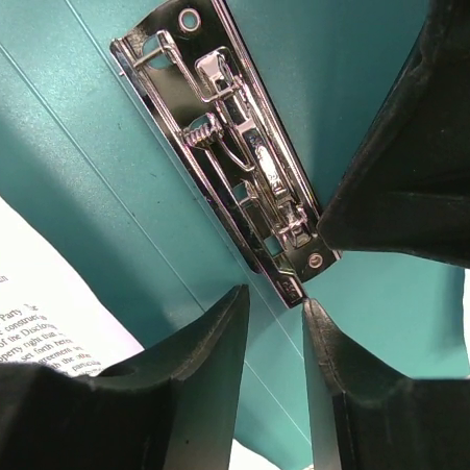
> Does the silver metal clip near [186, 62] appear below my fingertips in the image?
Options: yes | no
no
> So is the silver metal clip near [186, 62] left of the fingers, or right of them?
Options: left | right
left
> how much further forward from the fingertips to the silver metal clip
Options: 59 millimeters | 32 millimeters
32 millimeters
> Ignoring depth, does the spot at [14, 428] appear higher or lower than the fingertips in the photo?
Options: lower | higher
lower
